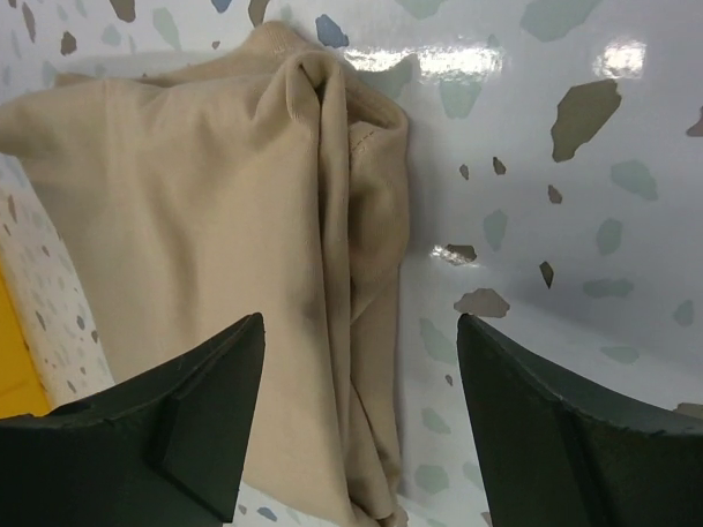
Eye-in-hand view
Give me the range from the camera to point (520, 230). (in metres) 0.150 metres
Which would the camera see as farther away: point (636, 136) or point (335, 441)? point (335, 441)
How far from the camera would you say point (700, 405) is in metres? 0.136 metres
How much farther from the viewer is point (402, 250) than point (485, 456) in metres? 0.053 metres
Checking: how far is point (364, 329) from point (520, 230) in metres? 0.073 metres
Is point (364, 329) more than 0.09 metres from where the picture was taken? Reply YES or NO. YES
